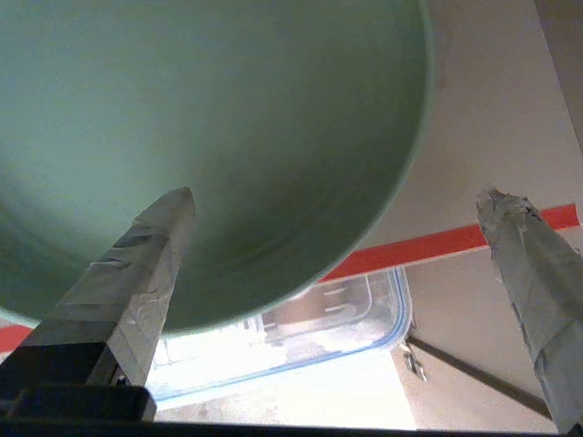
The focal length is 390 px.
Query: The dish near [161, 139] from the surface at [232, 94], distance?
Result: 1.4 inches.
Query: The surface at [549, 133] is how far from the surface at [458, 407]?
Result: 11.5 inches.
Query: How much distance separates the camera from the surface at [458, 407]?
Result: 14.1 inches.
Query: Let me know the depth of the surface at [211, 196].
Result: 6.3 inches.
